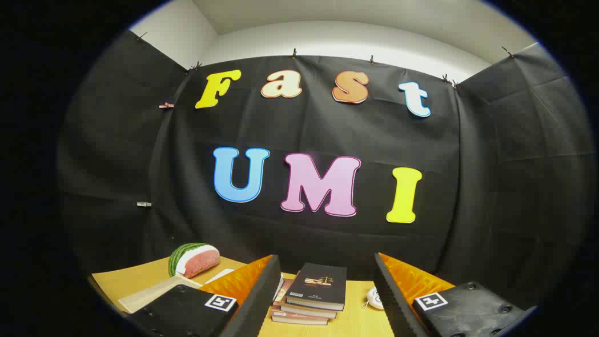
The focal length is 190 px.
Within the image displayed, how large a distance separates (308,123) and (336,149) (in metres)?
0.217

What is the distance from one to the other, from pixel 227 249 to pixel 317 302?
2.313 ft

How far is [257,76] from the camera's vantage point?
1074 mm

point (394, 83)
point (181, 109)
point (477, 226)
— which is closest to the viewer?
point (477, 226)

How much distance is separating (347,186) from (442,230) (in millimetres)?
629

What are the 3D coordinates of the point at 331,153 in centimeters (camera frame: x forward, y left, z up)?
(91.4, -15.6, 8.7)

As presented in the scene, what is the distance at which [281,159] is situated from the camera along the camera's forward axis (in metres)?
0.948

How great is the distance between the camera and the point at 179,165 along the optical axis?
1.032 meters

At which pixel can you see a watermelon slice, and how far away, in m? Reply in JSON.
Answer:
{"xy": [194, 259], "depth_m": 0.576}

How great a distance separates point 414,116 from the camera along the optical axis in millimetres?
895

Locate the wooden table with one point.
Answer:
[353,325]

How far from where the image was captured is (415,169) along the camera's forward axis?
838 millimetres

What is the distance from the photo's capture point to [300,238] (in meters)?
0.862

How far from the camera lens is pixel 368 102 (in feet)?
3.105

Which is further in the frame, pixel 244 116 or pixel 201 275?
pixel 244 116

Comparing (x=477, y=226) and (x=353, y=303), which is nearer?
(x=353, y=303)

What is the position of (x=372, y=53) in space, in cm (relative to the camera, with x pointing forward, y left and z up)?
(103.3, -47.3, 97.3)

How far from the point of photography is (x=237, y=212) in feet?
3.067

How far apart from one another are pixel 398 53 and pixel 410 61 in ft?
0.376
